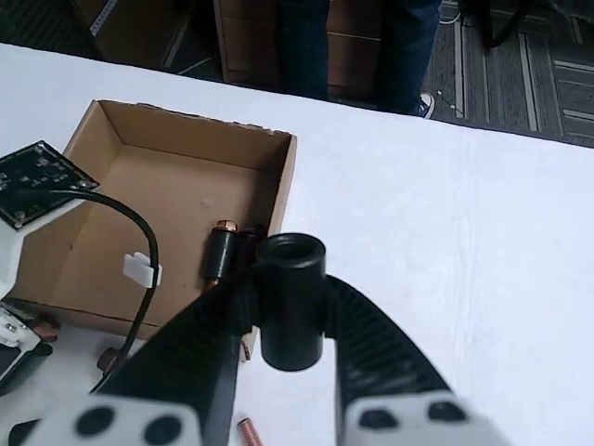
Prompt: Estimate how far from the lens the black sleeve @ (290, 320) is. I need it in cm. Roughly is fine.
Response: 13 cm.

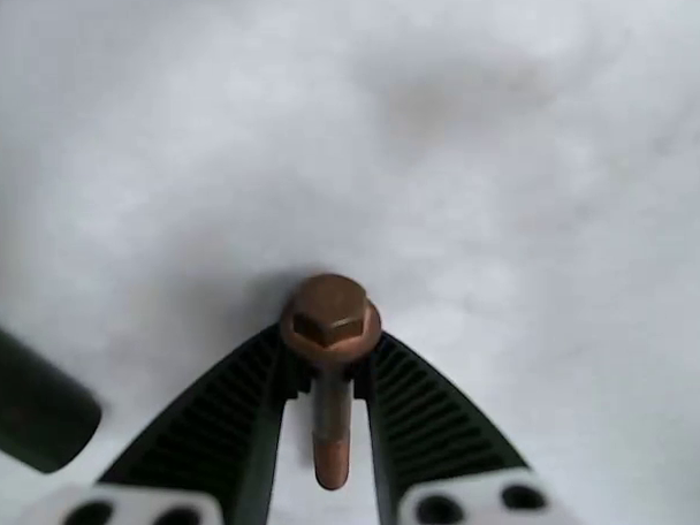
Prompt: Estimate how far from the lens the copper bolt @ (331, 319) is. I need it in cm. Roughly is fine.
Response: 11 cm.

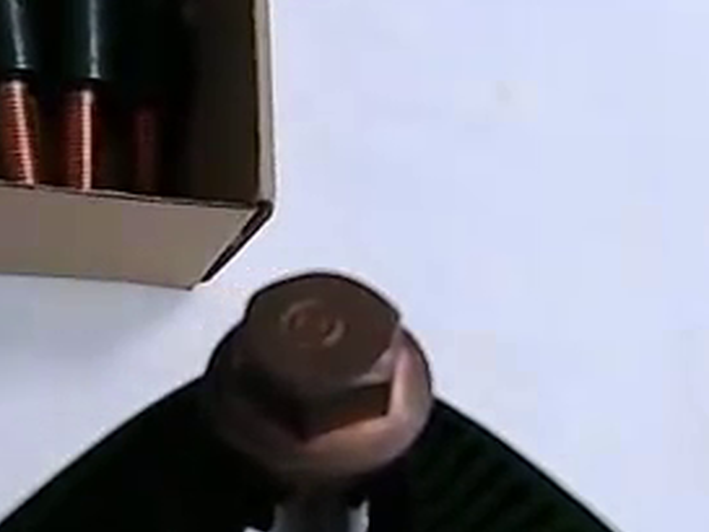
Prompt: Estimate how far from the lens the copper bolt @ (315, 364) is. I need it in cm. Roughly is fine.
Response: 11 cm.

